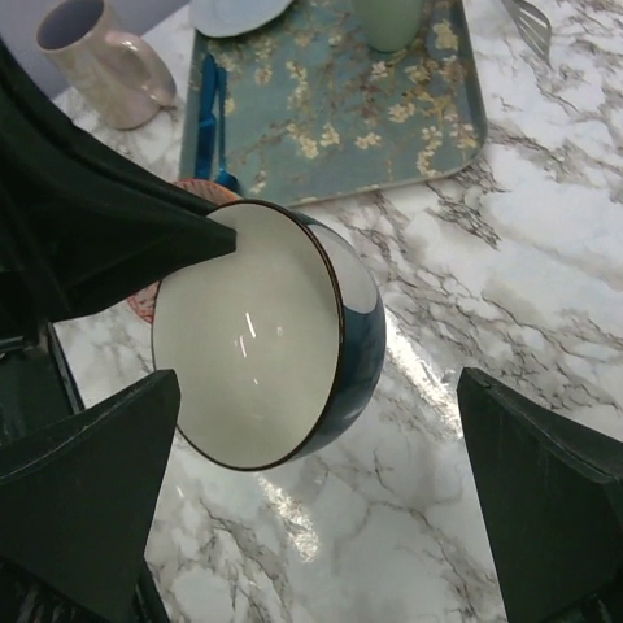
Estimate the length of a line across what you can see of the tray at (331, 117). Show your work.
Real size ≈ 30.8 cm
Opposite edges: (186, 123), (475, 69)
Size in the image = √((475 − 186)² + (123 − 69)²) = 294 px
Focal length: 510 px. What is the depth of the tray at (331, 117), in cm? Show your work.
Depth = focal length × real size / size in the image = 510 × 30.8 / 294 = 53.4 cm
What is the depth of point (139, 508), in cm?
12.0
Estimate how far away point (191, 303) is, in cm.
25.0
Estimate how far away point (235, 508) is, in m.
0.395
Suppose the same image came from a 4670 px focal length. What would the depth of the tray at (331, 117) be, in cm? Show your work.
Depth = focal length × real size / size in the image = 4670 × 30.8 / 294 = 489.2 cm
